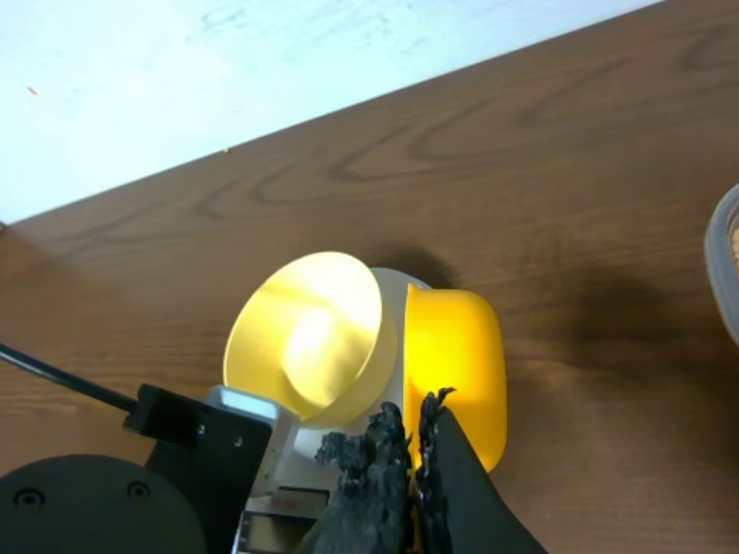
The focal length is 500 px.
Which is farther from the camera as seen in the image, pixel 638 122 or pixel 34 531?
pixel 638 122

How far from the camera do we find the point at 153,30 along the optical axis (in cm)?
53.5

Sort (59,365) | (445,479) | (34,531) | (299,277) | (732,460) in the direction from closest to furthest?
(445,479) < (34,531) < (732,460) < (299,277) < (59,365)

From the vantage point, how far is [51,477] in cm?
14.0

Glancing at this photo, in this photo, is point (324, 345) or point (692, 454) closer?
point (692, 454)

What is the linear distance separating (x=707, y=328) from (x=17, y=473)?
32.3 centimetres

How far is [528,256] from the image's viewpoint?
14.25 inches

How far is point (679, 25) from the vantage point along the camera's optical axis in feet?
1.334

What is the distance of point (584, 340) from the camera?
310 millimetres

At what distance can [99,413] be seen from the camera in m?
0.510

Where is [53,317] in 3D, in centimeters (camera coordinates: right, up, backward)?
(-40.2, -5.2, -65.8)

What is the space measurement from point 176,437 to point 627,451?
0.760 feet

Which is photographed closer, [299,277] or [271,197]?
[299,277]

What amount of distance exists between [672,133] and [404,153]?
235 mm

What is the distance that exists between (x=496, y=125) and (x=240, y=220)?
0.964ft

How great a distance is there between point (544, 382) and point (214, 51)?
477mm

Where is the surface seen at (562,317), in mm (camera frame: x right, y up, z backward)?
(129, -27, -325)

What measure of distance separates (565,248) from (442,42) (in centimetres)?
26.9

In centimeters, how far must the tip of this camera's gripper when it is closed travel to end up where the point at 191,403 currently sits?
15.6

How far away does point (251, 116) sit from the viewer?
0.615 m

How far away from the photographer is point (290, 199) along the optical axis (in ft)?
1.782

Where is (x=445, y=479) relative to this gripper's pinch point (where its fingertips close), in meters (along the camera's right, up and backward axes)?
(0.005, 0.007, 0.028)

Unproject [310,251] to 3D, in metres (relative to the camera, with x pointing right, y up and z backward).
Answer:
(-0.056, 0.024, -0.485)

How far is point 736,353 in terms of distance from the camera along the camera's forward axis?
264 millimetres

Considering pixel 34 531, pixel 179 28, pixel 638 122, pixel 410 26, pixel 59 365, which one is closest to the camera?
pixel 34 531

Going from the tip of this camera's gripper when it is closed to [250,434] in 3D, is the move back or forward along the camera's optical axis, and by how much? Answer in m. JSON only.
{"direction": "forward", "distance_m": 0.127}

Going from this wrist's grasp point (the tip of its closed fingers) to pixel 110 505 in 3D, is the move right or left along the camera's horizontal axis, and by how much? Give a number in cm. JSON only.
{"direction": "left", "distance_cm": 7.6}
